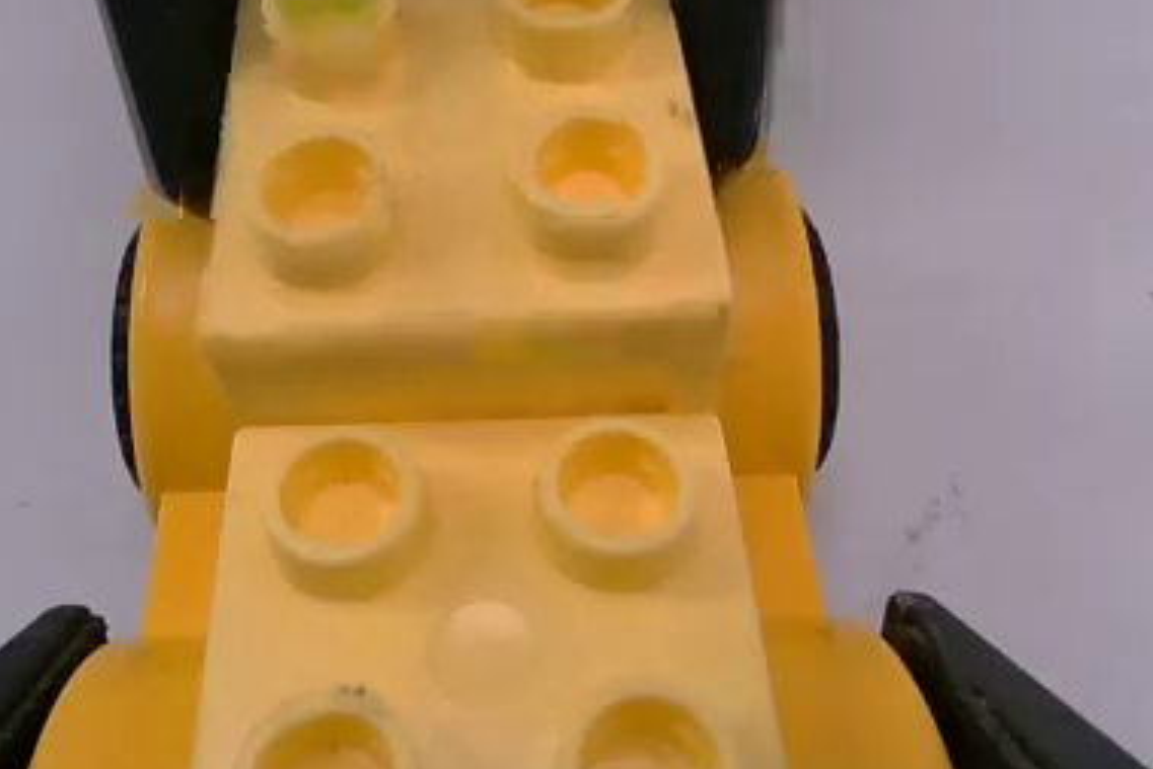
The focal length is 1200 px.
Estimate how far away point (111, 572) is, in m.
0.113
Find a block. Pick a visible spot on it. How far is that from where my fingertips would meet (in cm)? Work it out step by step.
Where the fingertips would meet: pixel (487, 670), depth ≈ 9.5 cm
Block: pixel (491, 721), depth ≈ 6.5 cm
Ahead = object depth − fingertip depth = 6.5 − 9.5 = -3.0 cm
Right of the fingertips ≈ 0.0 cm
Down from the fingertips ≈ -0.8 cm
Straight-line distance = √(ahead² + right² + down²) = √((-3.0)² + 0.0² + (-0.8)²) = 3.1 cm
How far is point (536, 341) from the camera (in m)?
0.075
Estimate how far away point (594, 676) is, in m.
0.067
